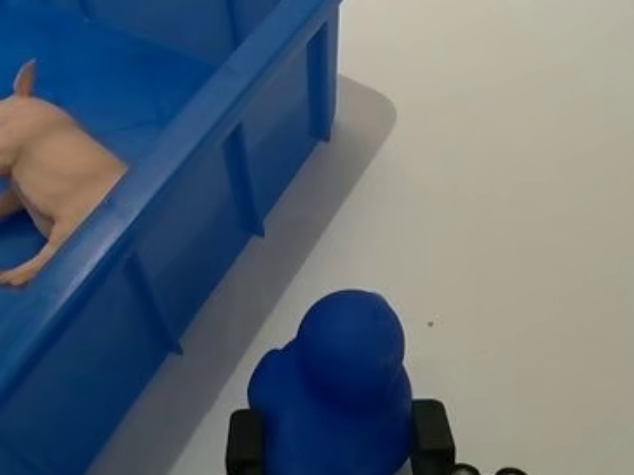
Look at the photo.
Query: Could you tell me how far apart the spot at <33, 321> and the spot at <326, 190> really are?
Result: 12.6 centimeters
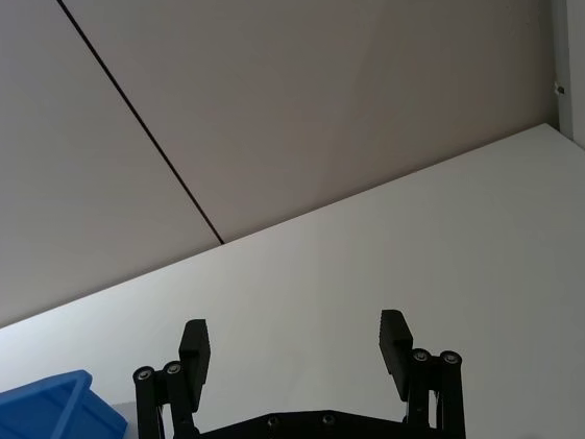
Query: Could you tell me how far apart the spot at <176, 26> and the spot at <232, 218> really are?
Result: 23.9 centimeters
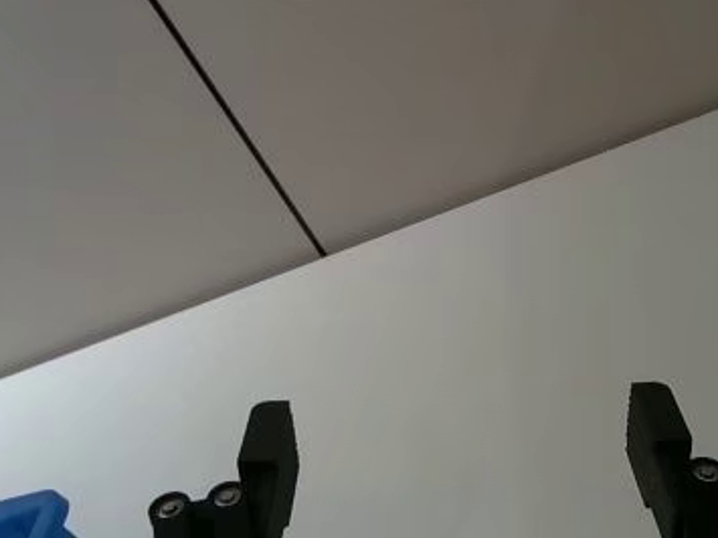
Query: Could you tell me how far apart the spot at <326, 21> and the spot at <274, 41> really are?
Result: 3.5 centimeters
